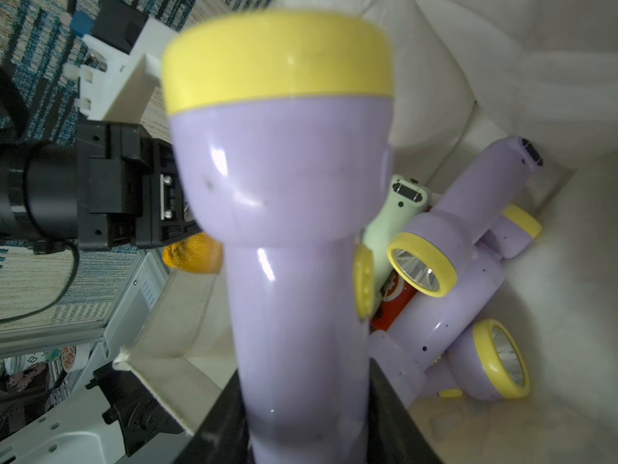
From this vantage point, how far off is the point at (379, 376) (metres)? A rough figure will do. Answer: Approximately 0.08 metres.
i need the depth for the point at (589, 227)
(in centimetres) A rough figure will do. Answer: Depth: 18 centimetres.
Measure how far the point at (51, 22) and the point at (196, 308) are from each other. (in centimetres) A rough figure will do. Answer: It comes to 37 centimetres.
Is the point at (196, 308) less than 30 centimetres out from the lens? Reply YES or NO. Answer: YES.
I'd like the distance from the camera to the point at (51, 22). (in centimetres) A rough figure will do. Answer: Estimated at 30 centimetres.
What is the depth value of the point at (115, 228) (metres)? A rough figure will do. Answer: It's roughly 0.14 metres from the lens.
